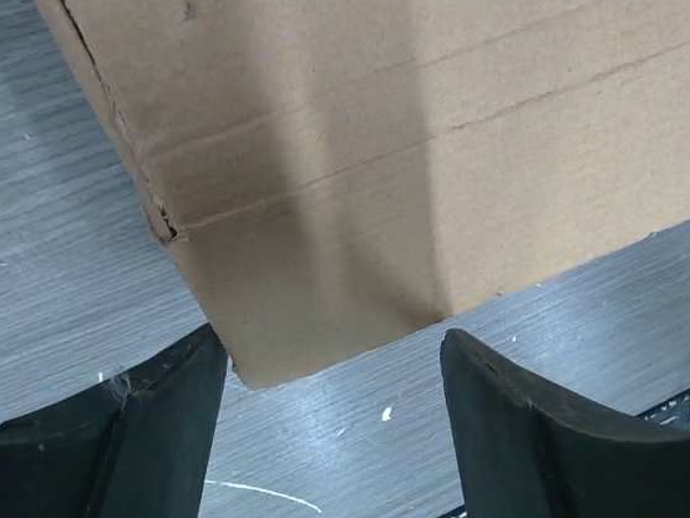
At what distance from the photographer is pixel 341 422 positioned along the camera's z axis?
241 mm

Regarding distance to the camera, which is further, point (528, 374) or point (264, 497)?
point (264, 497)

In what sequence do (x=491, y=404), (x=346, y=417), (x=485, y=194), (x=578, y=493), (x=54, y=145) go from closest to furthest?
(x=578, y=493), (x=491, y=404), (x=485, y=194), (x=54, y=145), (x=346, y=417)

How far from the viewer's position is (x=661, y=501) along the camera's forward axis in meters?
0.052

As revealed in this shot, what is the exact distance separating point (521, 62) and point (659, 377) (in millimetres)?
316

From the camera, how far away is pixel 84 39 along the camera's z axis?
84mm

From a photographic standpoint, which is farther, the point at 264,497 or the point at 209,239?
the point at 264,497

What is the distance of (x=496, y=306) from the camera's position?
24.5 centimetres

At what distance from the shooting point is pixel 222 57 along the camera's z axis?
9.1 centimetres

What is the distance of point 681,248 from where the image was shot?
0.280 m

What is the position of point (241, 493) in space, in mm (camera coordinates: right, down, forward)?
(-52, 117, 238)

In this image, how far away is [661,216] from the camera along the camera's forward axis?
0.480 ft

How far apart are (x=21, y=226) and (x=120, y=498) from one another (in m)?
0.111

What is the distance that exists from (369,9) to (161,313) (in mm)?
132

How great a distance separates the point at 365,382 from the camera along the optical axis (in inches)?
9.23

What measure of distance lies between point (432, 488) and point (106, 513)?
0.264 m

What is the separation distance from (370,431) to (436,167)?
17.6cm

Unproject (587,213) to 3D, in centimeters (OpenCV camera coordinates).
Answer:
(6.7, -1.3, 13.7)

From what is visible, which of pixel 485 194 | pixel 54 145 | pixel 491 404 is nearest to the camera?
pixel 491 404

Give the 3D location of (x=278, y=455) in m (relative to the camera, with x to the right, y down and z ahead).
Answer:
(-0.033, 0.096, 0.235)

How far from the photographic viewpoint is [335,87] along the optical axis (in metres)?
0.100

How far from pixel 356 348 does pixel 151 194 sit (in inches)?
2.66
